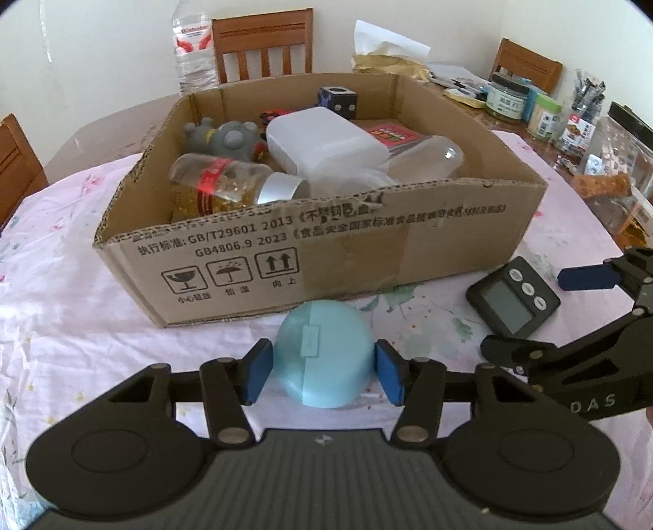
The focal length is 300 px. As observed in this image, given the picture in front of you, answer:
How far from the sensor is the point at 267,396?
147 millimetres

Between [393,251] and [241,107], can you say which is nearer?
[393,251]

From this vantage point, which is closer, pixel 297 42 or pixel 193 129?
pixel 193 129

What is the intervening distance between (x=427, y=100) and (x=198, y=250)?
0.871 feet

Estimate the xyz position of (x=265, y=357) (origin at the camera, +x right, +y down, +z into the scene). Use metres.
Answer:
(-0.026, 0.037, 0.128)

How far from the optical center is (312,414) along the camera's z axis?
141mm

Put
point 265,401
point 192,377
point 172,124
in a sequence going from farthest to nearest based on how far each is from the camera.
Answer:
1. point 172,124
2. point 265,401
3. point 192,377

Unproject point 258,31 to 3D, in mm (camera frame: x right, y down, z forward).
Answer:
(-239, -896, 837)

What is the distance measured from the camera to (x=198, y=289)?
148mm

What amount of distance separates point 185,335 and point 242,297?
47 millimetres

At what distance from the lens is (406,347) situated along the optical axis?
166 millimetres

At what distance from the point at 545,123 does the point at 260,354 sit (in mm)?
543

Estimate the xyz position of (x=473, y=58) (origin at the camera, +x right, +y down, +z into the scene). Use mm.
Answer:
(724, -1040, 1053)

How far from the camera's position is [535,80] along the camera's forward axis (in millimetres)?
833

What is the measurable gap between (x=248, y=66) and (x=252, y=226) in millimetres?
1161

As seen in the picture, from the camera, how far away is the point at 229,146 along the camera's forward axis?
0.223m

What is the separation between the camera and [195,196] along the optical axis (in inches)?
6.84

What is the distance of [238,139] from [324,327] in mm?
171

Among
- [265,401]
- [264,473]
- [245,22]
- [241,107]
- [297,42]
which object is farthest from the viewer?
[297,42]

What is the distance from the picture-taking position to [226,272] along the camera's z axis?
0.467 ft

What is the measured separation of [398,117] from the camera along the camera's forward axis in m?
0.332

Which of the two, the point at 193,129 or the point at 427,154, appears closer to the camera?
the point at 427,154

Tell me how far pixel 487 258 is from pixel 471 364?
0.234 feet
